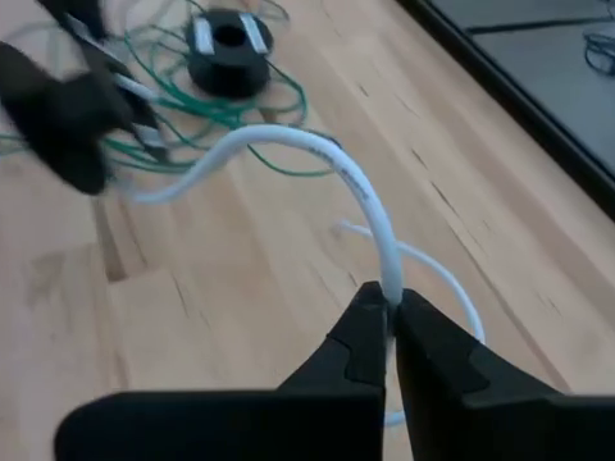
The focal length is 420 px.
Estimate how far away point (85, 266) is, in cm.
23.4
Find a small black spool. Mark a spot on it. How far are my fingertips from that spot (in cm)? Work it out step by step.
Where the fingertips would meet: at (392, 303), depth: about 10.9 cm
Small black spool: at (228, 68), depth: about 31.4 cm
Forward = object depth - fingertip depth = 31.4 - 10.9 = 20.5 cm
Right of the fingertips: about -10.4 cm
Down from the fingertips: about -14.3 cm
Total distance = sqrt(forward^2 + right^2 + down^2) = sqrt(20.5^2 + (-10.4)^2 + (-14.3)^2) = 27.1 cm
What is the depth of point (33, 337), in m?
0.21
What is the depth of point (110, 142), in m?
0.29
